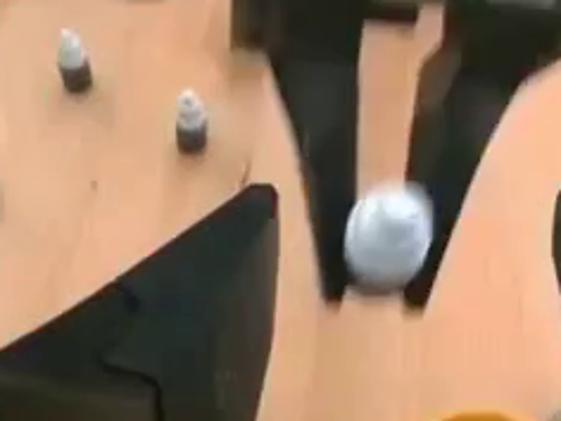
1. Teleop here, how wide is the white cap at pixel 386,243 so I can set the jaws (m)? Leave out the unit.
0.018
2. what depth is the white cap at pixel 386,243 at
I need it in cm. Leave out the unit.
16.2
